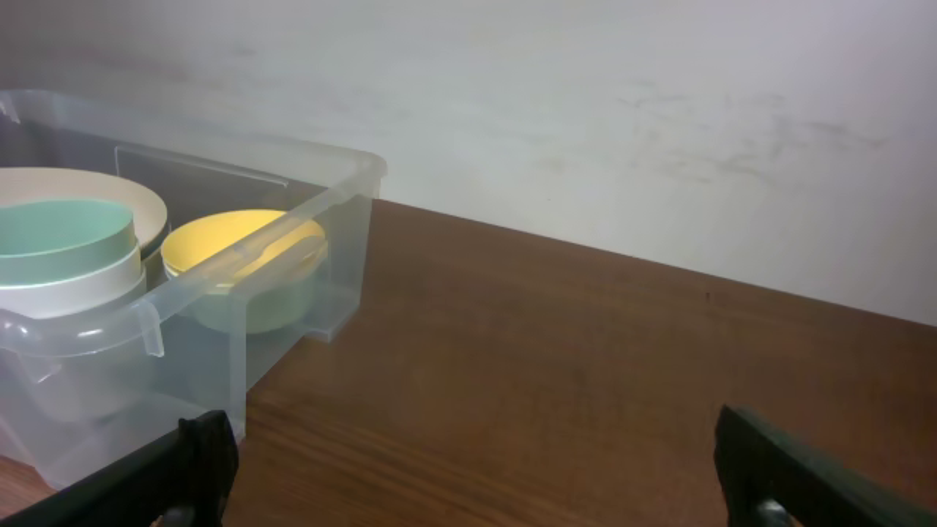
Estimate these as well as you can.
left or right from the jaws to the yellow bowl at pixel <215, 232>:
Left
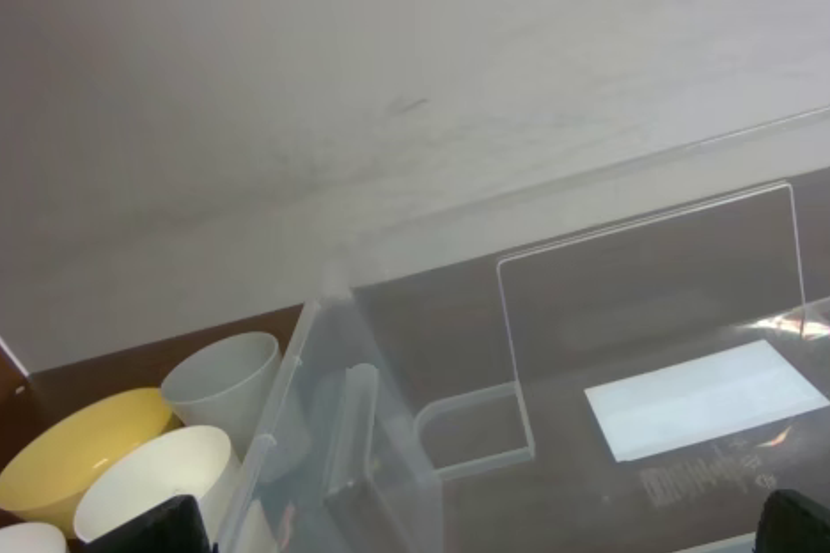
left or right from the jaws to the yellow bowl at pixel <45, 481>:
Left
